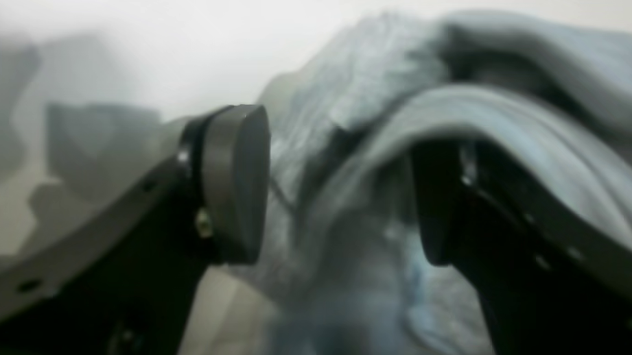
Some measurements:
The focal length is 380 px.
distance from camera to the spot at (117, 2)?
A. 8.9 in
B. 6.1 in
B
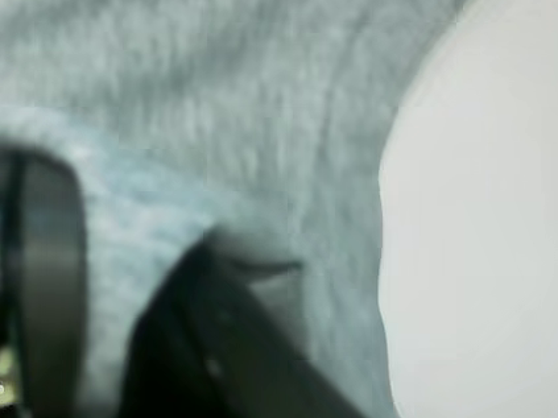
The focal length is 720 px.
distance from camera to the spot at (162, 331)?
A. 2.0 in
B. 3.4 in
B
